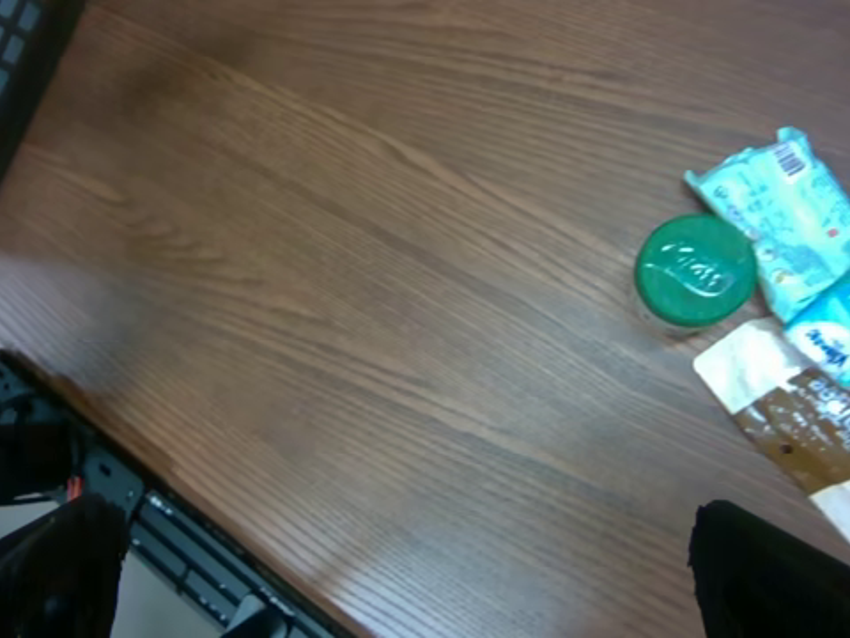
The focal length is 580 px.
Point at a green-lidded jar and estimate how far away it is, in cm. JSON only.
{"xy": [695, 272], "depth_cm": 33.2}
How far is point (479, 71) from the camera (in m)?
0.48
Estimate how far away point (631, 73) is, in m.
0.44
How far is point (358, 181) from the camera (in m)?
0.50
